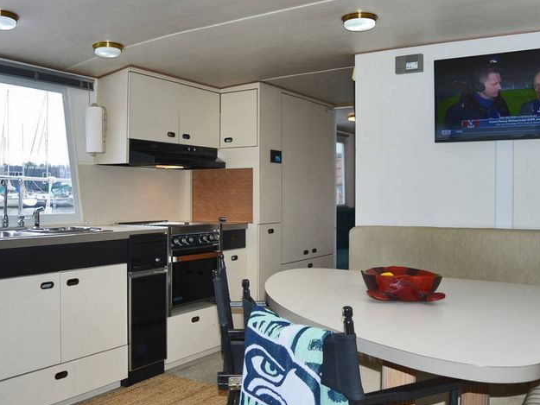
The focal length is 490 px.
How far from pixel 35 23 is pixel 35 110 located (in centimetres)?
107

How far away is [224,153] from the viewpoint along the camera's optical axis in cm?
456

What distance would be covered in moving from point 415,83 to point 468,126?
1.60ft

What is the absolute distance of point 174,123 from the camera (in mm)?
4071

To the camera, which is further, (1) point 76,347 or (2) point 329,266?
(2) point 329,266

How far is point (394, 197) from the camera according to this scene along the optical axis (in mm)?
3589

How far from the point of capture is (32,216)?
11.8ft

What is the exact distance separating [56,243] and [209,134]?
76.7 inches

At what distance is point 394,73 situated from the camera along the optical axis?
11.7 ft

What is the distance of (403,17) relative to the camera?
289cm

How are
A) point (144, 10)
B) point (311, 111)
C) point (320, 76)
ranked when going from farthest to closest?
point (311, 111) → point (320, 76) → point (144, 10)

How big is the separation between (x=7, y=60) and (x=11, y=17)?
935 mm

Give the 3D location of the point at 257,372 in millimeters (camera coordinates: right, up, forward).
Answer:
(-28, -389, 1128)

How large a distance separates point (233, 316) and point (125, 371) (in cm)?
123

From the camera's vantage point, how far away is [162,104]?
396cm

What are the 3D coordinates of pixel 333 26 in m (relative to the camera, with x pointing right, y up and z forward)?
(0.38, 1.08, 3.00)

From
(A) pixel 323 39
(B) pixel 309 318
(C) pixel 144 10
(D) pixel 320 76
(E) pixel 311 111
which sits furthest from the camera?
(E) pixel 311 111

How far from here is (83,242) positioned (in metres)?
3.01

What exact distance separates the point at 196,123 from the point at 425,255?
2.23 metres

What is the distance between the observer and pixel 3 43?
10.3 ft

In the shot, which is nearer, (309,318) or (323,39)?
(309,318)

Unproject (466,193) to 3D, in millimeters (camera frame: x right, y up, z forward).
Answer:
(1326, 65, 3382)
